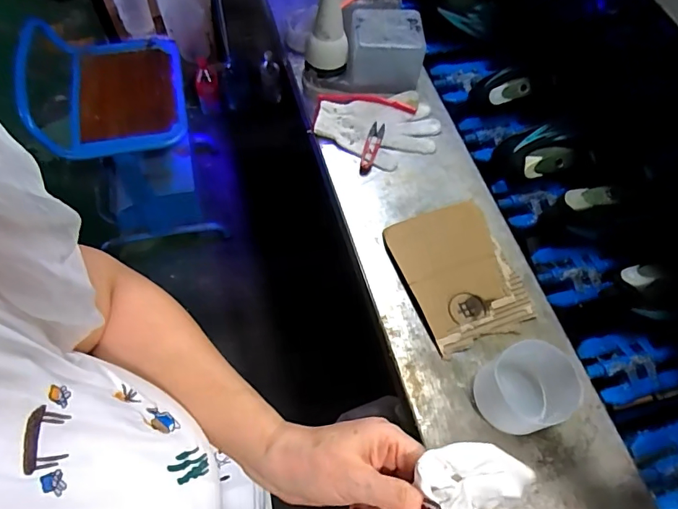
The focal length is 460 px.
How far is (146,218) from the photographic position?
4.763 feet

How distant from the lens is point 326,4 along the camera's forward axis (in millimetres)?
758

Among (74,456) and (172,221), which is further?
(172,221)

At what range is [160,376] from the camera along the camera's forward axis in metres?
0.332

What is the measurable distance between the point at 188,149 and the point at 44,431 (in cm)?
138.4

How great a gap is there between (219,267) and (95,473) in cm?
149.2

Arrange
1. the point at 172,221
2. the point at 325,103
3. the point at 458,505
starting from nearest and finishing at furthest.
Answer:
1. the point at 458,505
2. the point at 325,103
3. the point at 172,221

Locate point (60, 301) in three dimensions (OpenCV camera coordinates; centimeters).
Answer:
(-13.6, 2.3, 21.8)

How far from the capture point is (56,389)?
205 mm

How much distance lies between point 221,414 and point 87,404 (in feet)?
0.382

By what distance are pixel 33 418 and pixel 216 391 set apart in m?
0.145

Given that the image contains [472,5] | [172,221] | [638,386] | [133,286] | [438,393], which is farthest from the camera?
[172,221]

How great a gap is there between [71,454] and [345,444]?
0.164 metres

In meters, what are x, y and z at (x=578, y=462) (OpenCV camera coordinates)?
(0.289, 0.253, 0.568)

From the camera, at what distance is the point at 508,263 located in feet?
2.272

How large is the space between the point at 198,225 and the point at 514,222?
3.452 ft

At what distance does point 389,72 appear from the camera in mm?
798

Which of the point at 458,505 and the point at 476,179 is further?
the point at 476,179

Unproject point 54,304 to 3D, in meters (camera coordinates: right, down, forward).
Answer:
(-0.139, 0.024, 0.218)

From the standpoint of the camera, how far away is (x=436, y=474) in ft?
0.969

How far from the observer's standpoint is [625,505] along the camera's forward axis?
0.547 m

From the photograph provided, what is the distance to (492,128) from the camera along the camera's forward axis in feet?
2.862

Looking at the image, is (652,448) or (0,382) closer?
(0,382)
